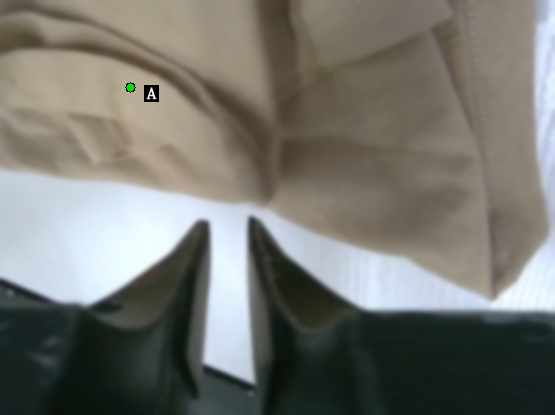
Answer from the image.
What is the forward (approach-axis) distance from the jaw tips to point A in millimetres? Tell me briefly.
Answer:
52 millimetres from the fingertips.
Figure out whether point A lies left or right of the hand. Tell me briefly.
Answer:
Easy: left.
